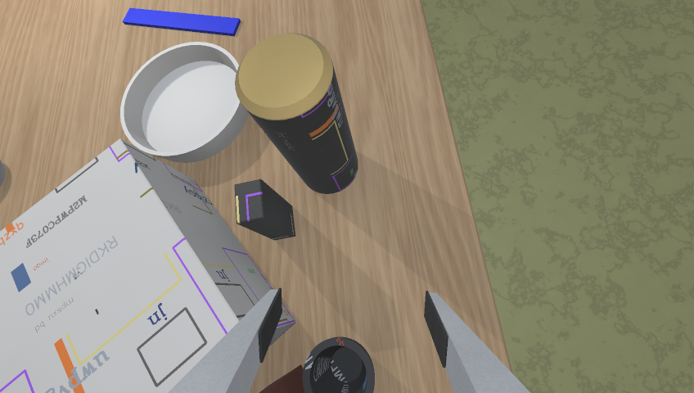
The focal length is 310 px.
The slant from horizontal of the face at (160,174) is 90°.
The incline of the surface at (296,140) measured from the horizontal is 90°.
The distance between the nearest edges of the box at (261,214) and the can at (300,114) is 0.022 meters.
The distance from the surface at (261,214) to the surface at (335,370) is 0.130 meters.
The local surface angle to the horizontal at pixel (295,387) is 90°.
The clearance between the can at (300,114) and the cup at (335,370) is 0.111 meters.
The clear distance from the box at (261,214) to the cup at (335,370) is 0.084 meters.
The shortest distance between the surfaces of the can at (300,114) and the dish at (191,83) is 0.070 meters.
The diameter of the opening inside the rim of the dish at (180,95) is 0.119 meters.
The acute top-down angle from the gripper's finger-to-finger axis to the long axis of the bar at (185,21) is 13°.
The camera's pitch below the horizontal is 71°.
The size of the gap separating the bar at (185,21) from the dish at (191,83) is 0.036 meters.
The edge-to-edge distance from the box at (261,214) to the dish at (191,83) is 0.080 meters.
